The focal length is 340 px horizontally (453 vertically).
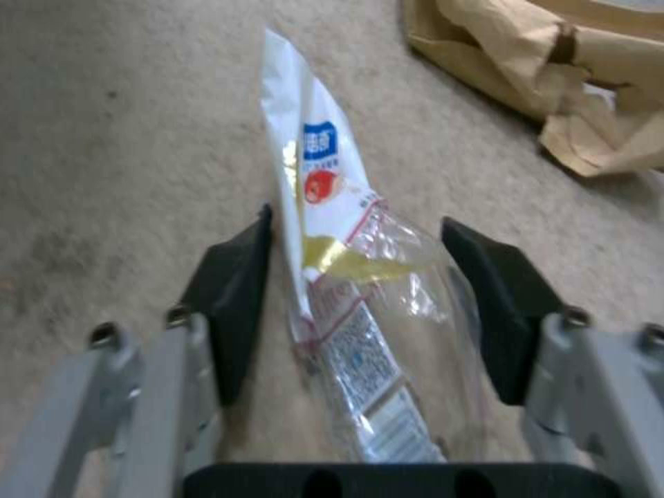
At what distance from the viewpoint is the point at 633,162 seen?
0.636 feet

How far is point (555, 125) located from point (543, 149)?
1.3cm

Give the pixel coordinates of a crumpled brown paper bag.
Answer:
(554,90)

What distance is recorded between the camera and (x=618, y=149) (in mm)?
197

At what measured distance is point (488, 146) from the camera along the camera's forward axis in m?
0.201

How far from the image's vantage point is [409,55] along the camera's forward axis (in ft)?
0.720

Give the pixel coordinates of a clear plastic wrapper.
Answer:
[339, 234]

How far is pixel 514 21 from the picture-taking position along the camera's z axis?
185 millimetres

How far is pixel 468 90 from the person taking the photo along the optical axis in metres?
0.217

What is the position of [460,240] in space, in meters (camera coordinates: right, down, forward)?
(0.047, -0.003, 0.123)

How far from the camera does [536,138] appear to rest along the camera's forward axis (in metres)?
0.212

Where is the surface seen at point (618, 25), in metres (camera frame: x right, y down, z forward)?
(0.157, -0.092, 0.184)

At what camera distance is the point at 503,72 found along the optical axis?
0.199 m

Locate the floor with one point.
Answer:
(124, 125)
